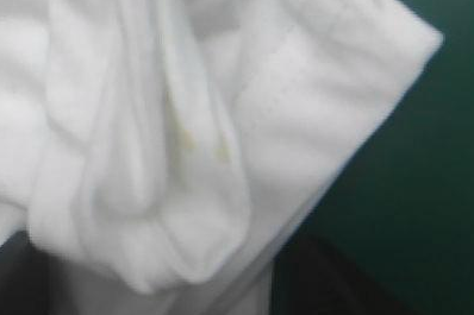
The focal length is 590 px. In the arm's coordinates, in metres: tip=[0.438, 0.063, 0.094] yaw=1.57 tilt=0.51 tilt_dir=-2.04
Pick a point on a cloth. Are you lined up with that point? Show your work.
Cloth: at (139, 82)
Spot straight below the gripper: (170, 275)
Gap right in the image ≈ 0.007 m, after correcting for the viewing angle (in raw pixels, the point is left of the landing spot)
Gap up in the image ≈ 0.042 m
Image right, in the arm's axes = (cos(yaw), sin(yaw)) = (cos(1.57), sin(1.57)) = (0.001, 1.000)
Image up, in the arm's axes = (-sin(yaw), cos(yaw)) = (-1.000, 0.001)
Move = gap right * image right + gap up * image up = 0.007 * (0.001, 1.000) + 0.042 * (-1.000, 0.001) = (-0.042, 0.007) m
Goal = tip + move = (0.438, 0.063) + (-0.042, 0.007) = (0.396, 0.070) m
Distance to move = sqrt((-0.042)^2 + 0.007^2) = 0.043 m
Lined up (within 0.02 m)? 0.043 >= 0.02, so no
